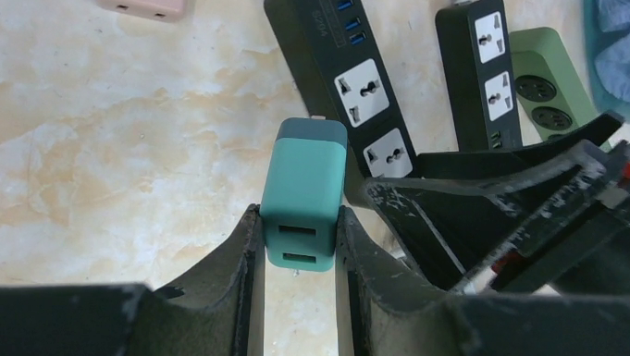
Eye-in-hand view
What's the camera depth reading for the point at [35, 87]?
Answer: ~18.6 cm
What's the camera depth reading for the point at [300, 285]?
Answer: ~28.9 cm
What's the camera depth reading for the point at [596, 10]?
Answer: ~45.8 cm
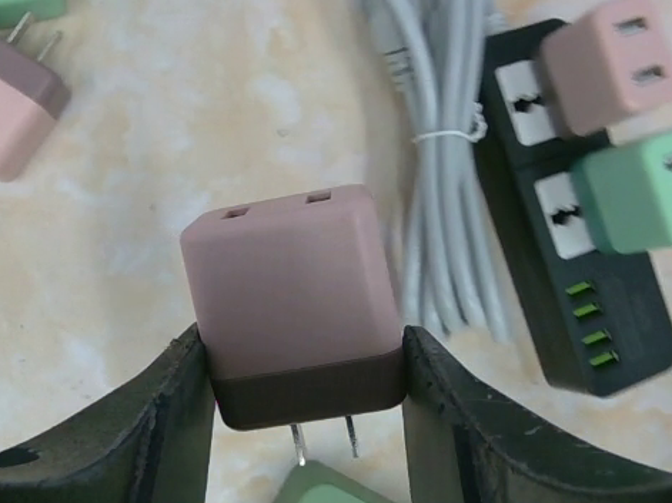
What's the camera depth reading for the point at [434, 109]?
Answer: ~24.2 cm
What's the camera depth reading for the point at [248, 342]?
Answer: ~12.3 cm
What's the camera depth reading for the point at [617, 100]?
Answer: ~22.0 cm
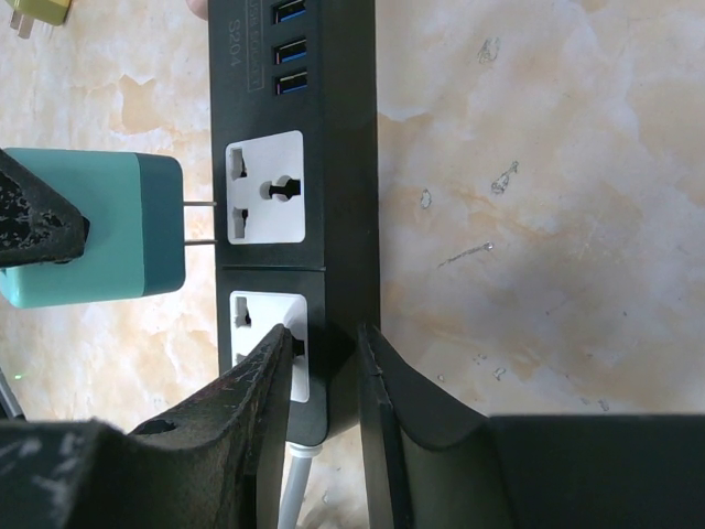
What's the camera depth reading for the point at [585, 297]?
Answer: ~13.0 cm
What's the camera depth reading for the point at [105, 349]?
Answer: ~26.4 cm
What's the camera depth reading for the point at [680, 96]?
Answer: ~11.6 cm
